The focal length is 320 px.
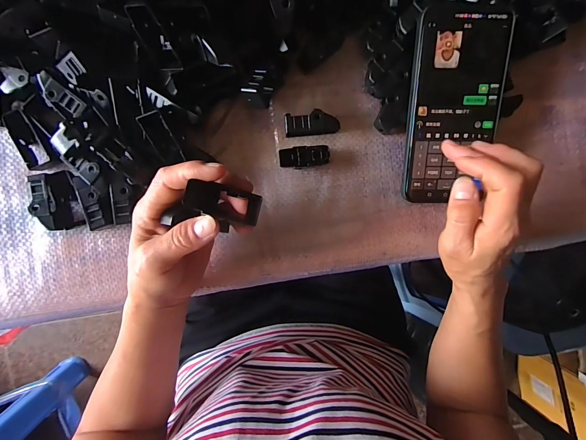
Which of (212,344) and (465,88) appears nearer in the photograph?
(465,88)

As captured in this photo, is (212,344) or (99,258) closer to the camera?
(99,258)

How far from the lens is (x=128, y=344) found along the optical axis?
10.86 inches

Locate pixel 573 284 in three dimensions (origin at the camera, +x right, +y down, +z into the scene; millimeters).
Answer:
(422, 97, 486)

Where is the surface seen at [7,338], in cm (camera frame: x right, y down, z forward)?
(-37.8, 15.6, 42.7)

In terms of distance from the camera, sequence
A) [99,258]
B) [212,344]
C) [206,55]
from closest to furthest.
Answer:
[206,55] → [99,258] → [212,344]

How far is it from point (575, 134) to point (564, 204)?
7.0 cm

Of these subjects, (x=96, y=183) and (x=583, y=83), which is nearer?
(x=96, y=183)

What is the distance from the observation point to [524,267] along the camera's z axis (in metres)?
0.530

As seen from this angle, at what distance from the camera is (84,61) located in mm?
245

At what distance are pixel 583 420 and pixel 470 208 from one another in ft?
3.460

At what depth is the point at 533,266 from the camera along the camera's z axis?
0.515m

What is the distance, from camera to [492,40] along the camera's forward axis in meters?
0.271

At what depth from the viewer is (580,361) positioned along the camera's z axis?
80.3 cm

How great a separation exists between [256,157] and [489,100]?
214mm

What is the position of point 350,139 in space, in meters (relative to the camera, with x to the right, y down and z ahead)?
(0.056, -0.077, 0.312)

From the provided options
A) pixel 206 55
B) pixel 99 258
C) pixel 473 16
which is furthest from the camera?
pixel 99 258

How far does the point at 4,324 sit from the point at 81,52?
25.5 centimetres

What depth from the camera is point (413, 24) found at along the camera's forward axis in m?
0.275

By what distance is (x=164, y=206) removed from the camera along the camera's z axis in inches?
8.76

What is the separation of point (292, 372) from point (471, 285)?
7.82 inches

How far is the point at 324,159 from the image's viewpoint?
29.8 centimetres

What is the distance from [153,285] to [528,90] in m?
0.386
